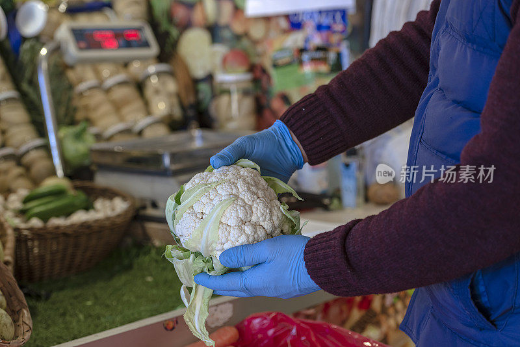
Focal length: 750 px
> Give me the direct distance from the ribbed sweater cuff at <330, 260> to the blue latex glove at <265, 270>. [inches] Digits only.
5
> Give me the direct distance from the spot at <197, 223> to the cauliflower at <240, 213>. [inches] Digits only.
3
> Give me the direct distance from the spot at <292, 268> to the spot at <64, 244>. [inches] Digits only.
30
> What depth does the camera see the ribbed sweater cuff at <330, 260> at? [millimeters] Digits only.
1021
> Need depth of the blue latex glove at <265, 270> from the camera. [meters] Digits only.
1.11
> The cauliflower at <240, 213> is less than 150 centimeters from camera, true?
yes
